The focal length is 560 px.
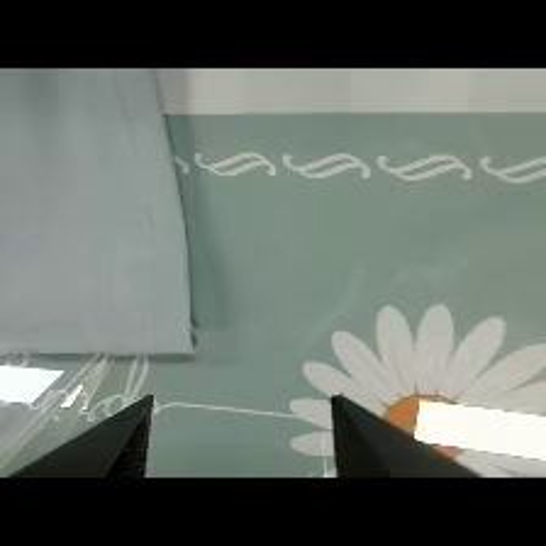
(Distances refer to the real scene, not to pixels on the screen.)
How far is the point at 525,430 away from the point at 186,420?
0.15 meters

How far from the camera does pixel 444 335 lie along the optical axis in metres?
0.23

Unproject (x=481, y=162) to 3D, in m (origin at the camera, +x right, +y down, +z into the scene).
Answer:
(0.086, -0.050, 0.197)

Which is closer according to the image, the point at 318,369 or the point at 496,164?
the point at 496,164

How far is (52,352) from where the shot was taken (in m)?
0.28

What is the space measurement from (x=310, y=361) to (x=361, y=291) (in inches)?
1.61

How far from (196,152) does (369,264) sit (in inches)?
3.24

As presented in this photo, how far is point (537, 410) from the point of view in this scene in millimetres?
231

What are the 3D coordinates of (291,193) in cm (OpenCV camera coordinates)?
(2.1, -4.3, 22.0)

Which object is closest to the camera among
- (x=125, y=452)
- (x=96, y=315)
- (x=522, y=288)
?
(x=125, y=452)

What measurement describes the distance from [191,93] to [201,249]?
0.205 ft

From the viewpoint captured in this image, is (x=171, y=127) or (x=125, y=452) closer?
(x=125, y=452)

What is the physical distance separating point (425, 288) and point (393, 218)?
0.03 m

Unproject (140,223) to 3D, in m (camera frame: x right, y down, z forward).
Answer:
(-0.042, -0.035, 0.241)

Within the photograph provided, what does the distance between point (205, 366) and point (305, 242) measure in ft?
0.26

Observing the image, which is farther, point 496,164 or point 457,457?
point 457,457

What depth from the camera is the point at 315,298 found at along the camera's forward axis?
235 millimetres

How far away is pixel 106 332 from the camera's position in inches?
10.61

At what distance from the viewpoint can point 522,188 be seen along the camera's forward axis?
197mm

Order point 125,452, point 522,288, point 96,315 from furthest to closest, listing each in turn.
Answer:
point 96,315 → point 522,288 → point 125,452

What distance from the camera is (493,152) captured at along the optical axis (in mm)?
195

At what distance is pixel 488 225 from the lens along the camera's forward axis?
0.20 meters

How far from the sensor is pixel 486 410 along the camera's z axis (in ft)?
0.78
